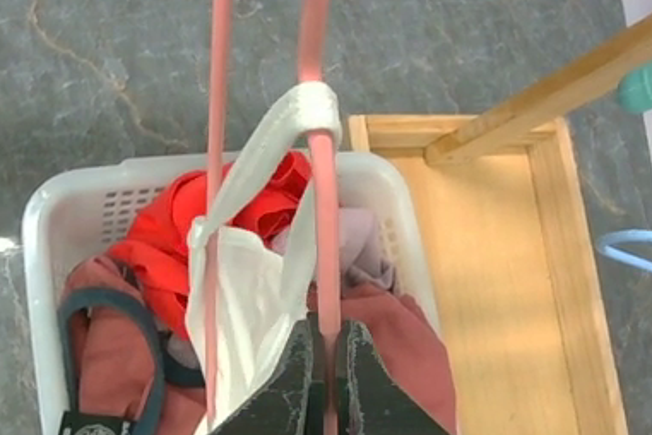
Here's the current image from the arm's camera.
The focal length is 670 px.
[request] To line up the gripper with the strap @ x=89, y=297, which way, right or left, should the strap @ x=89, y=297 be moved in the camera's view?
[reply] right
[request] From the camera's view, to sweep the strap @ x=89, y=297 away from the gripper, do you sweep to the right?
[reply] no
